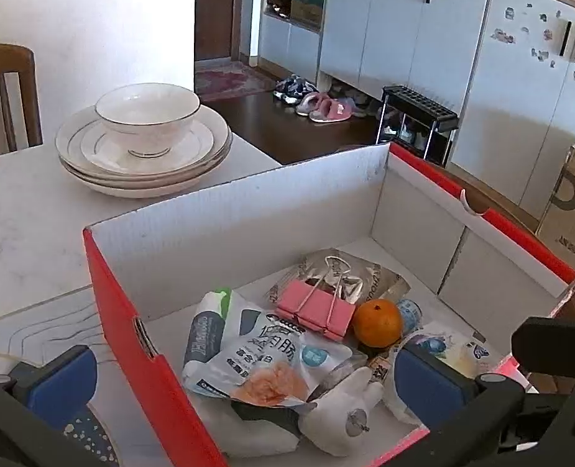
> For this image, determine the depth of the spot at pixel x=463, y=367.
1.0 ft
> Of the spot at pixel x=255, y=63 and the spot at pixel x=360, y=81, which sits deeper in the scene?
the spot at pixel x=255, y=63
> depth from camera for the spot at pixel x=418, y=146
6.9 ft
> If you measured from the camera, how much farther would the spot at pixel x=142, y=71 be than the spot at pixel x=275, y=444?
3.2 ft
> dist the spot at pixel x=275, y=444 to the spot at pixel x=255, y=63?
10.2 ft
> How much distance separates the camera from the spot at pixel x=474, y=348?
1.0 ft
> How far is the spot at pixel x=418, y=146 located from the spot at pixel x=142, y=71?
4.4 ft
